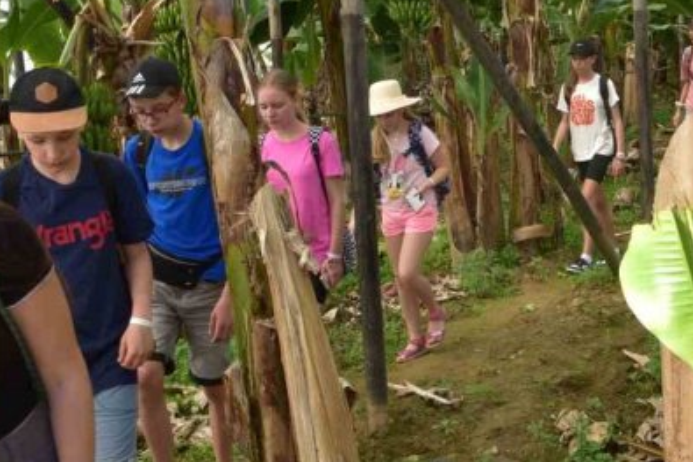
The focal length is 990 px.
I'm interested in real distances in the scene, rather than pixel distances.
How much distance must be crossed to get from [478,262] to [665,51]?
10923mm

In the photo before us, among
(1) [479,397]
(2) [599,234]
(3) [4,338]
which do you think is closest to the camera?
(3) [4,338]

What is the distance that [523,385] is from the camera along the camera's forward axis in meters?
4.75

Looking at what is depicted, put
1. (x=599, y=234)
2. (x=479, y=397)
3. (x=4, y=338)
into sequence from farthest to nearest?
(x=479, y=397)
(x=599, y=234)
(x=4, y=338)

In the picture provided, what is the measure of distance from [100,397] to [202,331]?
79 cm

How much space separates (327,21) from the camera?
6960mm

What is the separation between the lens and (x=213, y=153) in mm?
2933

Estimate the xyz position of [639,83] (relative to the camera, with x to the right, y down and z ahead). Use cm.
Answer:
(184, -92, 605)

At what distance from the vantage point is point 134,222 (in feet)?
9.81

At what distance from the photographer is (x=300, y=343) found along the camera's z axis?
270 centimetres

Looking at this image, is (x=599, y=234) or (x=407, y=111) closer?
(x=599, y=234)

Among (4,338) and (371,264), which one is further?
(371,264)

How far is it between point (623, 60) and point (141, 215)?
9.84m

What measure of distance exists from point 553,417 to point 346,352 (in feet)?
5.40

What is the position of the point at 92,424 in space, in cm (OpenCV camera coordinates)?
(-47, 36, 197)

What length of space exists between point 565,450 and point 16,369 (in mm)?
2646

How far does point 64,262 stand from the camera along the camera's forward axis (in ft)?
9.59

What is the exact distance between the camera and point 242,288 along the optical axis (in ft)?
9.85

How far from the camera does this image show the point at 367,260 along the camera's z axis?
13.0 feet

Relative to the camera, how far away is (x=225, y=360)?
12.2 feet

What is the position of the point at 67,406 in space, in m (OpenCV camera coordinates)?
(-0.51, 0.32, 1.94)

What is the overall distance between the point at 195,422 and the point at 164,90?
7.05 feet

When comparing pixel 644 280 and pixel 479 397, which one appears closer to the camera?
pixel 644 280
